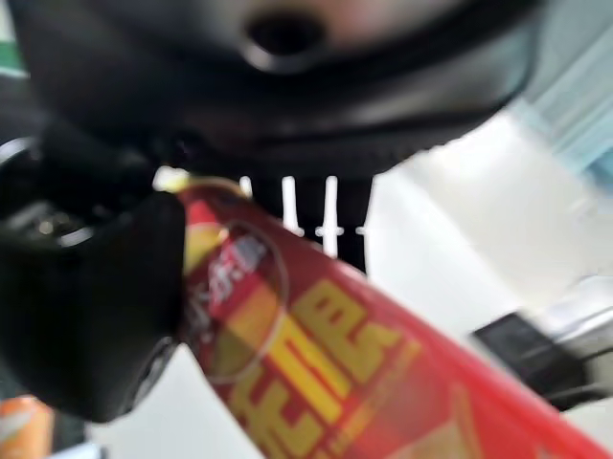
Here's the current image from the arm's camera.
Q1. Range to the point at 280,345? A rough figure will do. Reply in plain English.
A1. From the viewpoint of this photo, the point at 280,345 is 7 centimeters away.

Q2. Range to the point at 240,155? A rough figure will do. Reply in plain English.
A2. From the viewpoint of this photo, the point at 240,155 is 6 centimeters away.

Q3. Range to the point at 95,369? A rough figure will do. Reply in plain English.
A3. From the viewpoint of this photo, the point at 95,369 is 6 centimeters away.

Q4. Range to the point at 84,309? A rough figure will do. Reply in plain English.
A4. From the viewpoint of this photo, the point at 84,309 is 5 centimeters away.

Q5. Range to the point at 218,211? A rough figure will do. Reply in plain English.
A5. From the viewpoint of this photo, the point at 218,211 is 9 centimeters away.

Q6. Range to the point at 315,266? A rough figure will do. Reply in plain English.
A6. From the viewpoint of this photo, the point at 315,266 is 7 centimeters away.

